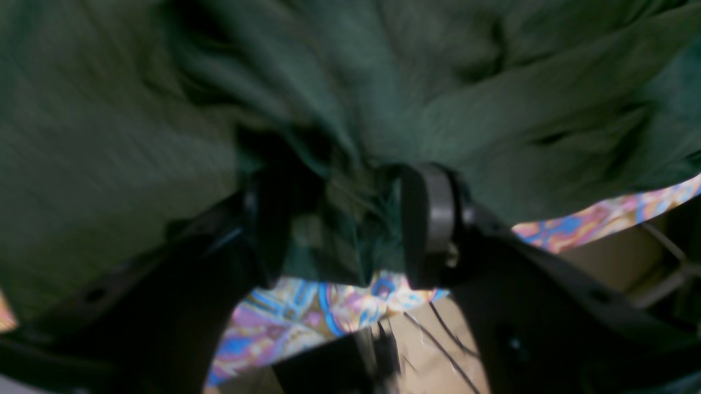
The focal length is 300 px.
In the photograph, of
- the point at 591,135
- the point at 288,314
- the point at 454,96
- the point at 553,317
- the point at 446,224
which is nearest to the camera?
the point at 553,317

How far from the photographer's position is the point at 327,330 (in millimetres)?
196

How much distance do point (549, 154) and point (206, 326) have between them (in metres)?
0.171

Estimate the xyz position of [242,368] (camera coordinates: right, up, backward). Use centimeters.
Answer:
(-7.4, -11.0, -19.4)

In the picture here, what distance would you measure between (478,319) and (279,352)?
15.5cm

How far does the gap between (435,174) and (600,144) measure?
128 millimetres

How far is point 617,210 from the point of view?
7.51 inches

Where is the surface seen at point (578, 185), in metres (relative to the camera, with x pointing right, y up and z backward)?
(0.121, 0.008, -0.160)

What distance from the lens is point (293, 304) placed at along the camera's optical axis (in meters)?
0.186

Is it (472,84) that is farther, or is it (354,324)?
(354,324)

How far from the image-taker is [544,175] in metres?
0.157

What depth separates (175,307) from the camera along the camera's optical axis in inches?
2.56

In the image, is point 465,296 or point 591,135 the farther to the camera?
point 591,135

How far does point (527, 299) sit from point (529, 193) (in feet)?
0.364

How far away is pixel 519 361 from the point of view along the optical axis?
69 millimetres

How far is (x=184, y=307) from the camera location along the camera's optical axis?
6.8cm

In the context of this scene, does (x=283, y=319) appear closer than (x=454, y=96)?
No

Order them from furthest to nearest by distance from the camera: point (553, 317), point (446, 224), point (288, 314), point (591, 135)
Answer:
point (288, 314)
point (591, 135)
point (446, 224)
point (553, 317)

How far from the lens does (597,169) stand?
0.524ft

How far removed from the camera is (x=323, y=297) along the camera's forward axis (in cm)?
18.8

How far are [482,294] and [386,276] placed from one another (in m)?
0.098

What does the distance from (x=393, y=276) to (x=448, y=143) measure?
0.085 m

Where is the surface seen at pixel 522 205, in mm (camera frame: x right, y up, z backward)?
(90, -3, -160)
